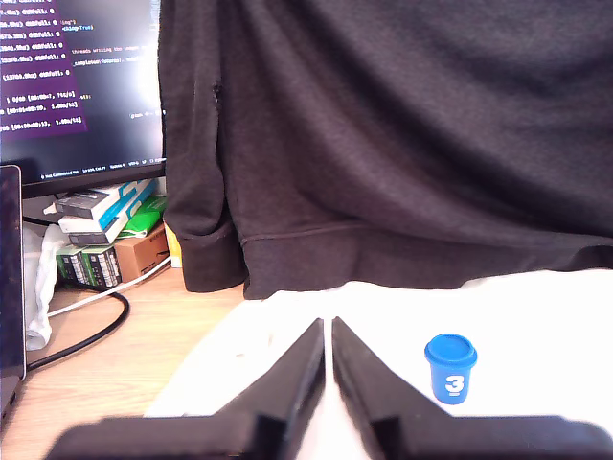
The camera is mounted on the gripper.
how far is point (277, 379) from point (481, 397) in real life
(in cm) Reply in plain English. The Euclidean distance from point (481, 397) to point (277, 379) measures 30.0 cm.
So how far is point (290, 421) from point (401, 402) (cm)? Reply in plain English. The real-world distance between point (290, 421) and point (401, 402) is approximately 2.1 cm.
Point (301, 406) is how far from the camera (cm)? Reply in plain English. The range from the camera to point (301, 406) is 8.8 cm.
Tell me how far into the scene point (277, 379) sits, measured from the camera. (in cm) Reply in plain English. Point (277, 379) is at a depth of 9.3 cm.
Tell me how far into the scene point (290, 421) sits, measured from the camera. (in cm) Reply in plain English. In this image, the depth of point (290, 421) is roughly 7.8 cm.
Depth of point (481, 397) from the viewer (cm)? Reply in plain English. From where the picture was taken, point (481, 397) is about 33.9 cm away.
